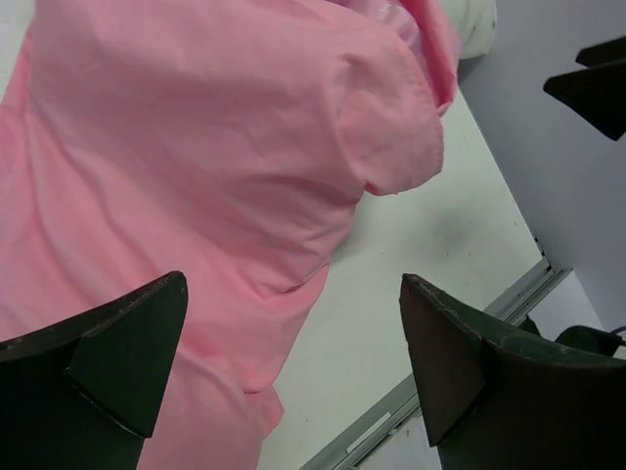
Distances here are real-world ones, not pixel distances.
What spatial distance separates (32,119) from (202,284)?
219 millimetres

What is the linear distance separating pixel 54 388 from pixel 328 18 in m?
0.27

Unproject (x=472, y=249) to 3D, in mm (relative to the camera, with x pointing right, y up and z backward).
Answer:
(272, -17, -622)

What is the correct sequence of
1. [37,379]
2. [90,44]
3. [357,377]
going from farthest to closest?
[357,377] → [90,44] → [37,379]

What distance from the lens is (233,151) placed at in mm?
287

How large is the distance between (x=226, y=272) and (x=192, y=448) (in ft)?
0.50

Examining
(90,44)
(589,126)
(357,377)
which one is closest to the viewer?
(90,44)

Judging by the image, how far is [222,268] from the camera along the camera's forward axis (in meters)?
0.37

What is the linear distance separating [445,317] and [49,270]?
0.35 meters

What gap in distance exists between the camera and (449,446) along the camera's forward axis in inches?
3.87

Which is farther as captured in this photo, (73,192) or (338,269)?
(338,269)

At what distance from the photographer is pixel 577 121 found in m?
0.64

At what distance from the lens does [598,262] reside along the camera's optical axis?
697mm

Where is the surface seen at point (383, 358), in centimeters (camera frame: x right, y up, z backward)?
(10.0, -15.3, -48.9)

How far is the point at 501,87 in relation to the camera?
71.0cm

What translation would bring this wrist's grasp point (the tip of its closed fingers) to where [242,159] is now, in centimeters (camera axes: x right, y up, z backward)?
(-4.2, 7.6, -13.6)

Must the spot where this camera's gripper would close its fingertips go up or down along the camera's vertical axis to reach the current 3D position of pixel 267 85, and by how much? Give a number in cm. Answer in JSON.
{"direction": "up", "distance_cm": 11.8}

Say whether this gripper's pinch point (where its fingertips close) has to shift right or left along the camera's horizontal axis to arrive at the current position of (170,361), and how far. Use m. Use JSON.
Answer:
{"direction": "left", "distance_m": 0.042}

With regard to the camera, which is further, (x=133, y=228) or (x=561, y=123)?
(x=561, y=123)

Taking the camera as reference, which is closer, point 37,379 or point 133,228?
point 37,379

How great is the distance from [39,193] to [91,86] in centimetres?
10.6

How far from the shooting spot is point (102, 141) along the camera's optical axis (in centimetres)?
34.6

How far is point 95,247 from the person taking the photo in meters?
0.34

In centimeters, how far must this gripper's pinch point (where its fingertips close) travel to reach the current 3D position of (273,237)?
18.4

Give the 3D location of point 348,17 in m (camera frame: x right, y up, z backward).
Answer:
(0.030, 0.154, -0.266)

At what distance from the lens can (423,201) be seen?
23.40 inches

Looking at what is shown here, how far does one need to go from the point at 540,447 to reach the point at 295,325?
31.7cm
